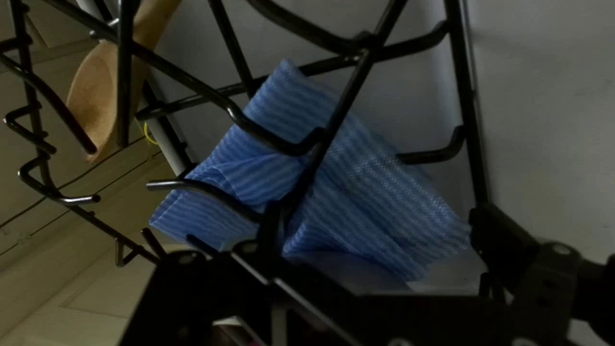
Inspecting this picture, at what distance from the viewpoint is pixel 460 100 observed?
0.19m

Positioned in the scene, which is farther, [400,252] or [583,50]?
[400,252]

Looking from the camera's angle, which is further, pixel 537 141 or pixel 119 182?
pixel 119 182

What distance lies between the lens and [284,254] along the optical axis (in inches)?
9.83

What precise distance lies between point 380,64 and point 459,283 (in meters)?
0.18

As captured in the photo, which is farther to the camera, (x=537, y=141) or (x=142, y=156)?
(x=142, y=156)

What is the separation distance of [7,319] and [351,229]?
135.8cm

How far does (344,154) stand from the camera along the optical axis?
0.20 metres

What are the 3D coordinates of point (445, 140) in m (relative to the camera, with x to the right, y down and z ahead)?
(0.082, -0.021, 0.215)

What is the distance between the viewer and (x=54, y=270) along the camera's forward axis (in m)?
1.22

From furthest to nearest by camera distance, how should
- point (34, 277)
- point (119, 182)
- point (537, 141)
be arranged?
point (119, 182) > point (34, 277) > point (537, 141)

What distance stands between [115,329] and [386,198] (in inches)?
40.06

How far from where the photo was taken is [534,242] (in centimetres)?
12.6

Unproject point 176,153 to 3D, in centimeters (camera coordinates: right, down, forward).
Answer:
(-11.6, -1.9, 30.4)

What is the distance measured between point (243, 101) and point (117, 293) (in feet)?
3.52

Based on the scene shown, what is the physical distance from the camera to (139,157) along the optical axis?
160.7cm

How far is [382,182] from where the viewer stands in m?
0.20

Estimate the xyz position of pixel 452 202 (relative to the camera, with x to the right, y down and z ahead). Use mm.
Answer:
(95, 18, 235)

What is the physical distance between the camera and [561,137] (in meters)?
0.18

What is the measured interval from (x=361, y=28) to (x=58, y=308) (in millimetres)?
1322

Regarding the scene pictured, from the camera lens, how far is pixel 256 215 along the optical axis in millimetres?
214

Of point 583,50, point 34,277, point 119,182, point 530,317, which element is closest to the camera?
point 530,317

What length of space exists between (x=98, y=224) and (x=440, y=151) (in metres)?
0.34
